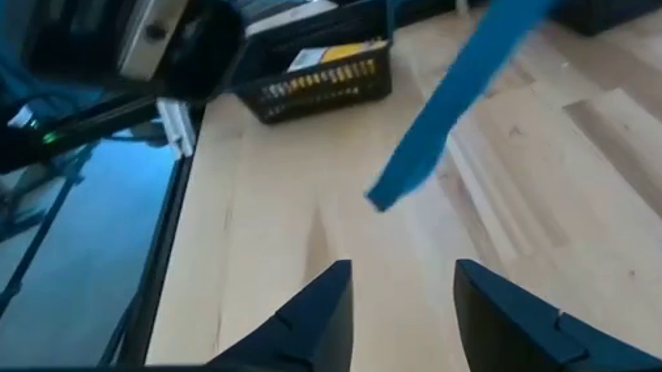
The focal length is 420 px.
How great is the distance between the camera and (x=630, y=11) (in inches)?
13.13

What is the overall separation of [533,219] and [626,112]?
0.370 ft

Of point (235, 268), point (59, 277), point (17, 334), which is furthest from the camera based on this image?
point (59, 277)

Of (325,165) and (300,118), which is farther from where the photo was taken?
(300,118)

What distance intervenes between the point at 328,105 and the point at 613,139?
0.235m

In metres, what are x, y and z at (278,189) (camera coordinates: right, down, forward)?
(-0.041, 0.003, 0.349)

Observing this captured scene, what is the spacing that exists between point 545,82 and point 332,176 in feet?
0.609

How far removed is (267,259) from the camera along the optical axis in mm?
299

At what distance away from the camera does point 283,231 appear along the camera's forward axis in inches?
12.29

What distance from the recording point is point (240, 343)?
0.065 metres

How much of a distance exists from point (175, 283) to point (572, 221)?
0.269 m

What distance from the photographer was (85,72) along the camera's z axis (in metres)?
0.118

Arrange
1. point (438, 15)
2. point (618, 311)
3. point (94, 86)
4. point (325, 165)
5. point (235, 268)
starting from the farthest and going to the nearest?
point (438, 15) > point (325, 165) > point (235, 268) > point (618, 311) > point (94, 86)

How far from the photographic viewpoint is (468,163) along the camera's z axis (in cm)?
29.4

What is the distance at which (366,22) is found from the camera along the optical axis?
1.442 feet

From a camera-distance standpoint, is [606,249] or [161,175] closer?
[606,249]

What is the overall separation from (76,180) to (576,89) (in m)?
2.631

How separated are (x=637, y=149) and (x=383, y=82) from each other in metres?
0.204

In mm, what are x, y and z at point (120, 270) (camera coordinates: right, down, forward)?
(-812, 332, 1712)

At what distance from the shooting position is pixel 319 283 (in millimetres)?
88

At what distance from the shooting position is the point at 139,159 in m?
2.343

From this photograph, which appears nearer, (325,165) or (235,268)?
(235,268)

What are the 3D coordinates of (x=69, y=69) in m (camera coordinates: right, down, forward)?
(-0.067, -0.030, 0.116)
